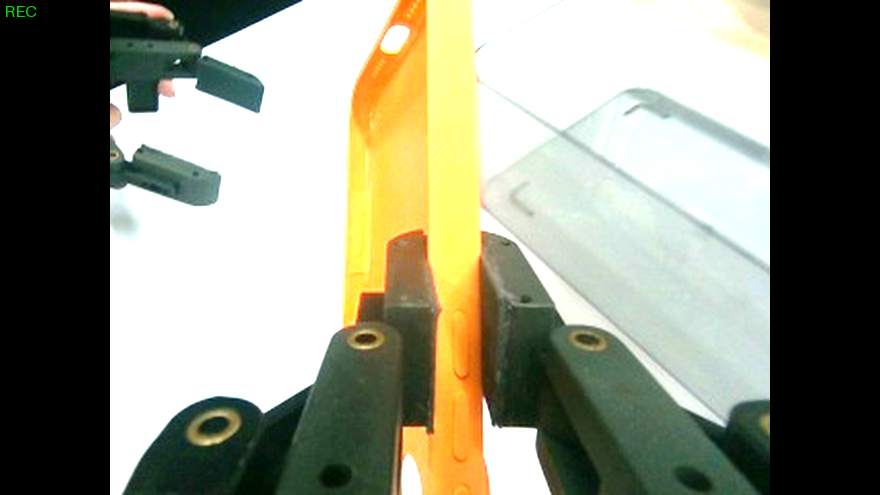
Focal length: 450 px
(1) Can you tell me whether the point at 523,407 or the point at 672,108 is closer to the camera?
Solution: point at 523,407
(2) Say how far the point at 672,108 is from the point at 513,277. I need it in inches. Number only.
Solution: 11.7
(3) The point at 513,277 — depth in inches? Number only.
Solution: 3.4
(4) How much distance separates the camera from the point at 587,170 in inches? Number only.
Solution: 7.1
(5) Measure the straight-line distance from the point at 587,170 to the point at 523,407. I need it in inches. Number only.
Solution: 4.9
